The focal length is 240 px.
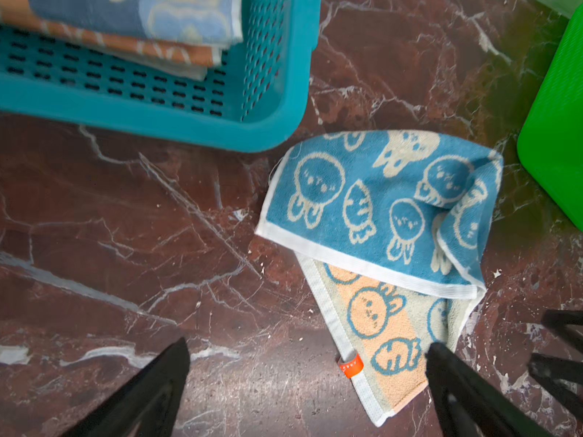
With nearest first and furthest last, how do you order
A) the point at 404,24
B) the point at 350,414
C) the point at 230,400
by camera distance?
the point at 230,400, the point at 350,414, the point at 404,24

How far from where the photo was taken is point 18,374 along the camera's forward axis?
0.603 feet

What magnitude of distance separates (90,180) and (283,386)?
0.752 feet

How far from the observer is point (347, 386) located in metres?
0.24

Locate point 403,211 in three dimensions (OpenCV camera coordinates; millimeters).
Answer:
(120, -7, 256)

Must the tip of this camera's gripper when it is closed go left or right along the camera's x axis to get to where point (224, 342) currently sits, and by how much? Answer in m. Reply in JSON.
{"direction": "left", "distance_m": 0.063}

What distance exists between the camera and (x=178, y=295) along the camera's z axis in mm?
211

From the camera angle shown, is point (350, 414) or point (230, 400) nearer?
point (230, 400)

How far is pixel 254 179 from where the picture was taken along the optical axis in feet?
0.77

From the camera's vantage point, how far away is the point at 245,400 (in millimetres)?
219

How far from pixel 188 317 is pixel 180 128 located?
6.06 inches

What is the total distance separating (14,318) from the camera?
0.607 ft

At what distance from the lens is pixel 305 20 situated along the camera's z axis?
0.14 m

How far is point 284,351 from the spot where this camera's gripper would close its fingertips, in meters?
0.15

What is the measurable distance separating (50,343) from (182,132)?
0.19m

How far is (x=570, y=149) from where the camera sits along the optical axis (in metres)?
0.25

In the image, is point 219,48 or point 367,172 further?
point 367,172

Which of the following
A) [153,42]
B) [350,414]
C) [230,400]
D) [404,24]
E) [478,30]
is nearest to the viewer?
[153,42]

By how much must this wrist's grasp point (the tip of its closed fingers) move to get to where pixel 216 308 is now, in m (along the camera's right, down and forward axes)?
(-0.069, 0.023, 0.124)

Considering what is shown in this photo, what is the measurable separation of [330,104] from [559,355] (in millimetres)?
454

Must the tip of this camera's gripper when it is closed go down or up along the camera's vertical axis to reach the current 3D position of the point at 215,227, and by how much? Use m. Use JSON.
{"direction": "up", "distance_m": 0.043}

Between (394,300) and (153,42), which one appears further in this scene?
(394,300)

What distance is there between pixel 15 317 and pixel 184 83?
0.20 m

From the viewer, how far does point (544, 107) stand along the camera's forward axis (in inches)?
11.76

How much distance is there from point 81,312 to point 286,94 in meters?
0.21

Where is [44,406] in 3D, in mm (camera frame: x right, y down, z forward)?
(-175, 125, 186)

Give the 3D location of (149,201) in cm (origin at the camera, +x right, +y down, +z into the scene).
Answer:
(-11.6, -1.3, 21.0)
